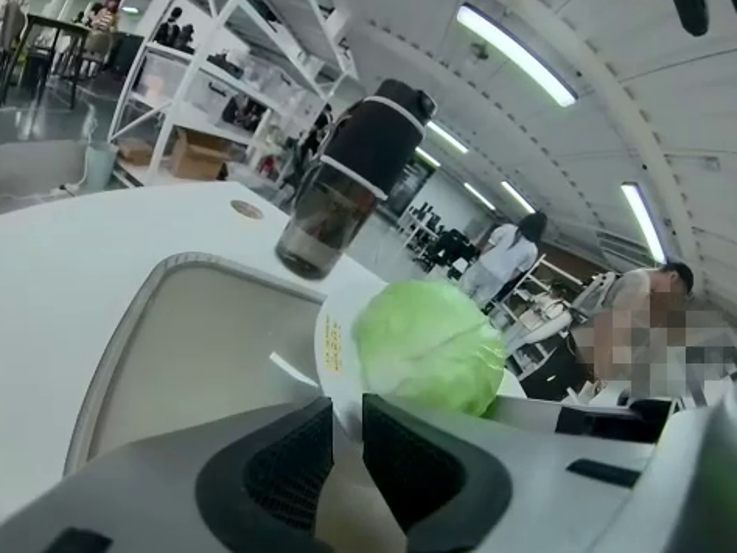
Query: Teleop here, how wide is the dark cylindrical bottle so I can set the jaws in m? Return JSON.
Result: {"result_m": 0.087}
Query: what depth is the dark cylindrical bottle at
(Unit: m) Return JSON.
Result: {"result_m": 0.223}
